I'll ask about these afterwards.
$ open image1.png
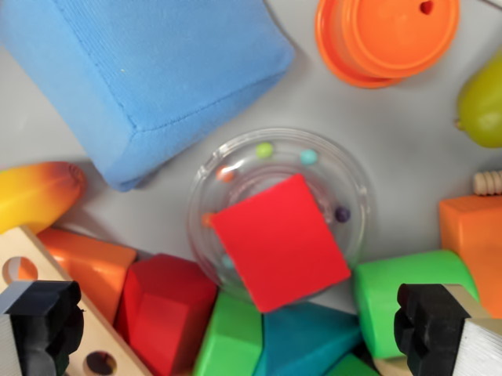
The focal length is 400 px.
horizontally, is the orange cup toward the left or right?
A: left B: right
B

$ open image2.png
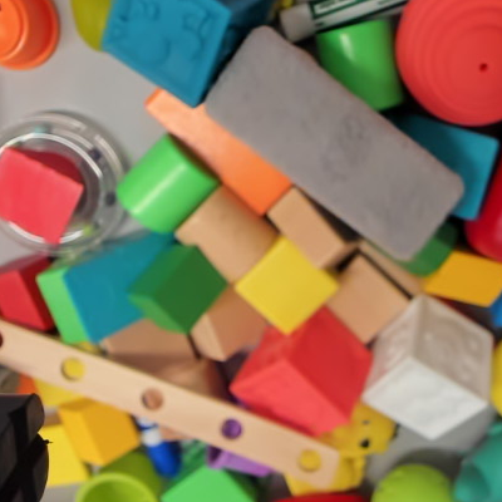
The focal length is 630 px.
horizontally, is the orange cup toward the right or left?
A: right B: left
B

